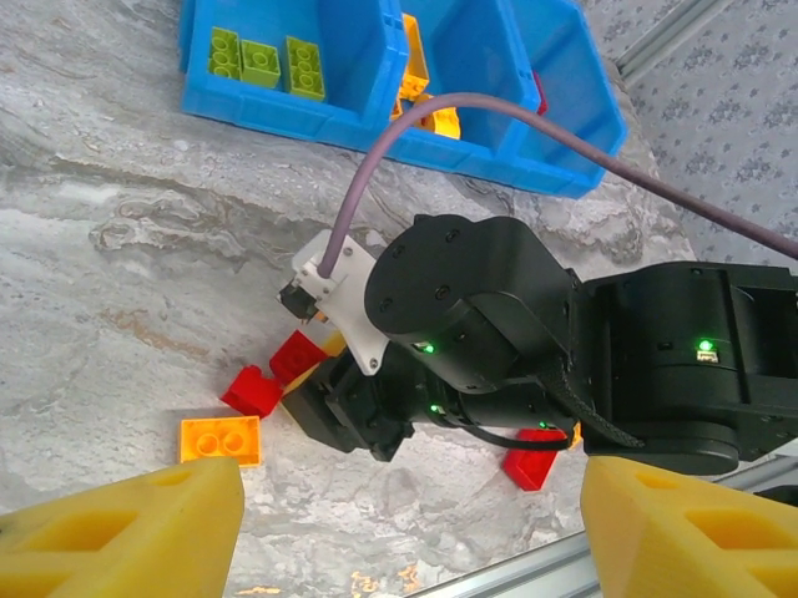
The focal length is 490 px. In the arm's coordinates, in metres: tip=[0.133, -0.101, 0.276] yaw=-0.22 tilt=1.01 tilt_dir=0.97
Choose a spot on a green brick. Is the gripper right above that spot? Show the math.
Green brick: at (258, 56)
Where the gripper would land: (194, 520)
Offset right in the image ≈ -0.021 m (measured parallel to the ground, though from here the point appears right of the landing spot)
Offset up in the image ≈ 0.374 m
Image right, in the arm's axes = (cos(yaw), sin(yaw)) = (cos(-0.22), sin(-0.22)) = (0.976, -0.218)
Image up, in the arm's axes = (-sin(yaw), cos(yaw)) = (0.218, 0.976)
Move = offset right × image right + offset up × image up = -0.021 × (0.976, -0.218) + 0.374 × (0.218, 0.976) = (0.061, 0.370) m
New position = tip + move = (0.133, -0.101) + (0.061, 0.370) = (0.194, 0.269) m
Length of the move = √(0.061² + 0.370²) = 0.375 m
Lined up (within 0.02 m)? 0.375 ≥ 0.02, so no
